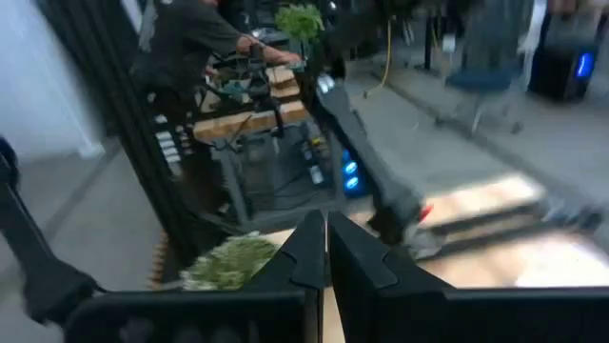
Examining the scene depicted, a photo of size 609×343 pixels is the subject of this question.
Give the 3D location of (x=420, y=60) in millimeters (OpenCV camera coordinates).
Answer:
(1810, -1693, 4823)

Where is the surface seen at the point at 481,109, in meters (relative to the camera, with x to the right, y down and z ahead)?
(1.699, -0.576, 2.963)

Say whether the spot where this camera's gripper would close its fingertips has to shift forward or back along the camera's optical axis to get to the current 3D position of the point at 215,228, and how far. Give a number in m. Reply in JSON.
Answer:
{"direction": "forward", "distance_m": 0.362}

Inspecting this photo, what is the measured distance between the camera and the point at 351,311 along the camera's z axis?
0.080 m

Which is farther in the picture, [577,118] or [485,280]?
[577,118]

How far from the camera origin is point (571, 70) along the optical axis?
286.2 cm

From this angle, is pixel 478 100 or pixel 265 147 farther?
pixel 478 100

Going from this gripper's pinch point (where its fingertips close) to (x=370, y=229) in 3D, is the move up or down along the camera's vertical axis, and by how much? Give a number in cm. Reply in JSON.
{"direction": "down", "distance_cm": 9.3}

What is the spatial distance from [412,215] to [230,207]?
134.8 cm

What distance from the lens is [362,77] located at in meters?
4.788

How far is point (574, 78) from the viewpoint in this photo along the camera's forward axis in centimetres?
289.9

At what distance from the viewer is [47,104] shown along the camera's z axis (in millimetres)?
3282

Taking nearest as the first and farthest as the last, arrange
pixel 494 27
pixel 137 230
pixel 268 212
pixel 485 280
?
pixel 485 280, pixel 268 212, pixel 137 230, pixel 494 27

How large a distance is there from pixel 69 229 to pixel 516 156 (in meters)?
3.580

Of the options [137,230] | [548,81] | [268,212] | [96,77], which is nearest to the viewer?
[96,77]

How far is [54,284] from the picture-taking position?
1.664 ft

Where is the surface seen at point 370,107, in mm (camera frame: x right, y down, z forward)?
(804, -748, 3750)

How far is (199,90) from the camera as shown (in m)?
1.693

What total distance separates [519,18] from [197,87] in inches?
102.94

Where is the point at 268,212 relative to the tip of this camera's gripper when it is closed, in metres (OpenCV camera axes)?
(-0.217, 0.237, 1.718)

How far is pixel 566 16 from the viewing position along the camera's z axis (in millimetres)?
3076

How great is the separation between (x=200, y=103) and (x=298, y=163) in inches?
33.56

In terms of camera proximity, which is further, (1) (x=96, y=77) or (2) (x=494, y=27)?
(2) (x=494, y=27)

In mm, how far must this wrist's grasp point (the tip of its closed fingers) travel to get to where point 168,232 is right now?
425

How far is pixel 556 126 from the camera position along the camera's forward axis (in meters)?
2.749

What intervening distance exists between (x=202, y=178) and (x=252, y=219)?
0.368 metres

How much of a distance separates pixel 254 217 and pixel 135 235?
1.051 meters
